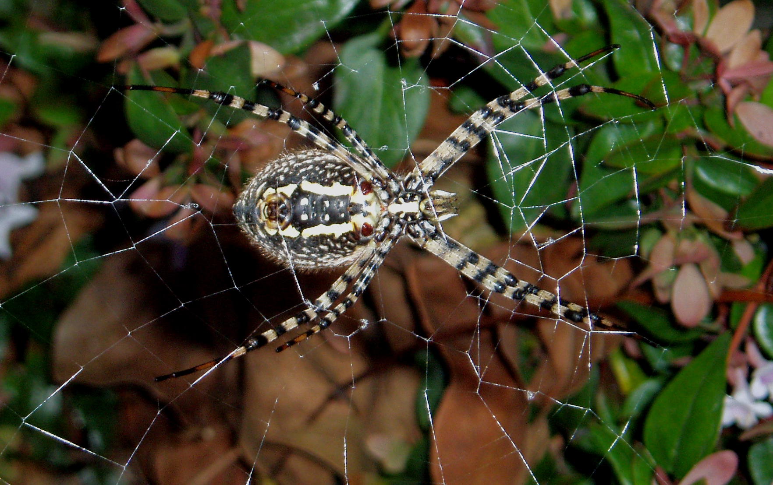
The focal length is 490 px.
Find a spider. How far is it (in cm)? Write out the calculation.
Position in the image: (370, 206)
Opposite edges: (242, 226), (652, 106)
Size in the image = sqrt((652 - 242)^2 + (226 - 106)^2) = 427 px
Physical size ≈ 4.7 cm
Distance = focal length * physical size / size in the image = 490 * 4.7 / 427 = 5.4 cm
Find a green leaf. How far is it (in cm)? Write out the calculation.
Position in the image: (689, 412)
Opposite edges: (664, 467), (726, 333)
Size in the image = sqrt((726 - 664)^2 + (467 - 333)^2) = 148 px
Physical size ≈ 1.6 cm
Distance = focal length * physical size / size in the image = 490 * 1.6 / 148 = 5.3 cm
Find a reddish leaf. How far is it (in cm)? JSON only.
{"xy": [690, 296], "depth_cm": 5.3}
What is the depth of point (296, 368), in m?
0.064
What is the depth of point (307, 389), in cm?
6.4
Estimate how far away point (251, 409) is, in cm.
6.3
